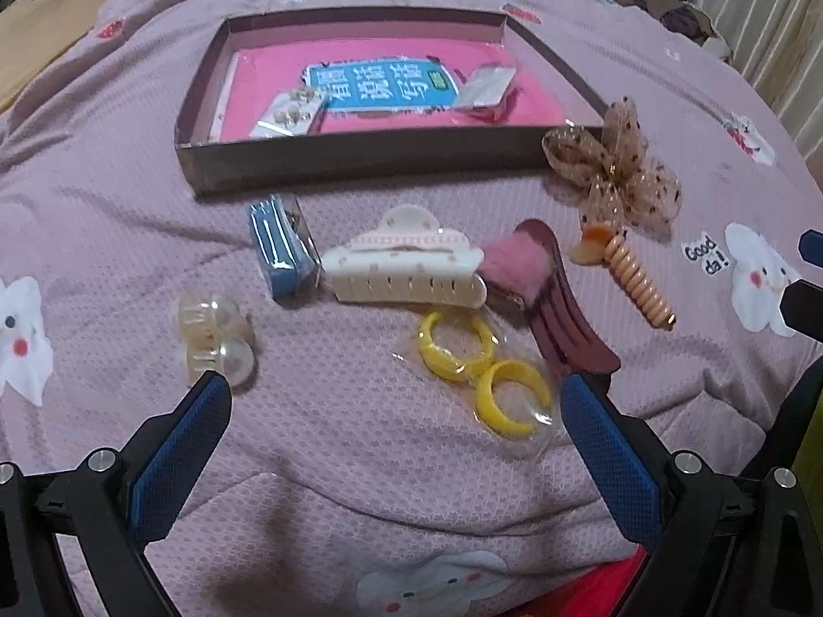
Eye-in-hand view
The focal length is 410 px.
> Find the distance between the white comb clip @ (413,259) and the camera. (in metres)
Somewhere near 0.178 metres.
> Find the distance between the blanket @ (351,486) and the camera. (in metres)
Somewhere near 0.146 metres.
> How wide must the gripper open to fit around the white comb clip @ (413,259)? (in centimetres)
4.7 centimetres
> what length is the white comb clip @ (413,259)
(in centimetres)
It's 7.2 centimetres long.
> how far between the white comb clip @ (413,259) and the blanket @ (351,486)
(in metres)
Roughly 0.100 metres in a straight line.
